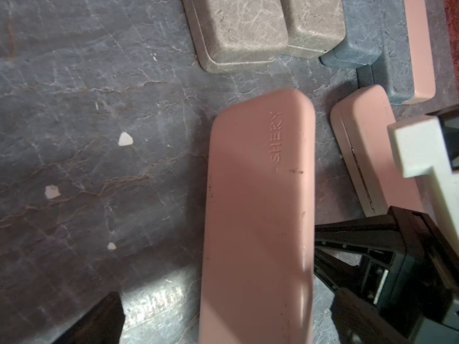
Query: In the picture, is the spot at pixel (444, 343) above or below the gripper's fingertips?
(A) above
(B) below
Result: B
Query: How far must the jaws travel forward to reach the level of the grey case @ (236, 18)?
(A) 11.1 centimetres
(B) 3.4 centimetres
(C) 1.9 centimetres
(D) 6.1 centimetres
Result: A
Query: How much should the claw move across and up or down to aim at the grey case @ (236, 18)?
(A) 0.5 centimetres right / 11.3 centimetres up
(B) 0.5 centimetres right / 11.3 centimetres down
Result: A
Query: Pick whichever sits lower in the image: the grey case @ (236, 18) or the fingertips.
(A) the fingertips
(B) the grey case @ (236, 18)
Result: A
